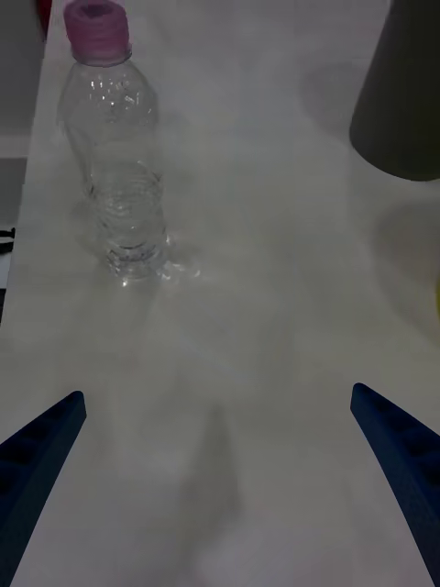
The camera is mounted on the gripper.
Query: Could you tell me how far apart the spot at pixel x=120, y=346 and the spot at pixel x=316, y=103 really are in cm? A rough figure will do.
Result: 47 cm
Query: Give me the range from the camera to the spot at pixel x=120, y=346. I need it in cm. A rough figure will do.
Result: 32 cm
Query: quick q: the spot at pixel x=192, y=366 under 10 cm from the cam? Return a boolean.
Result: false
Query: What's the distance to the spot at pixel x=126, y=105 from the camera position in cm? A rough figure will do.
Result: 21 cm
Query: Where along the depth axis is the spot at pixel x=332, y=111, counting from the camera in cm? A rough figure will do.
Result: 53 cm
